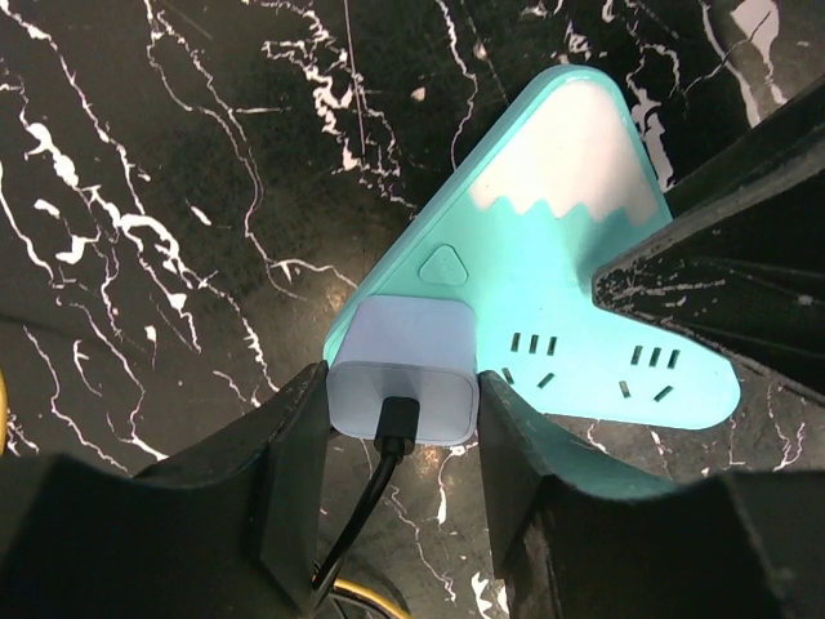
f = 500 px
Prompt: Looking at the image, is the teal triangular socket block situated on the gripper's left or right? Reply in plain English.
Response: To reach the teal triangular socket block, the hand has to go right.

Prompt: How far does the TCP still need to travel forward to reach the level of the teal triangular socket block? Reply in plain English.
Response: Along the gripper's pointing direction, the teal triangular socket block lies ahead of the fingertips by 0.045m.

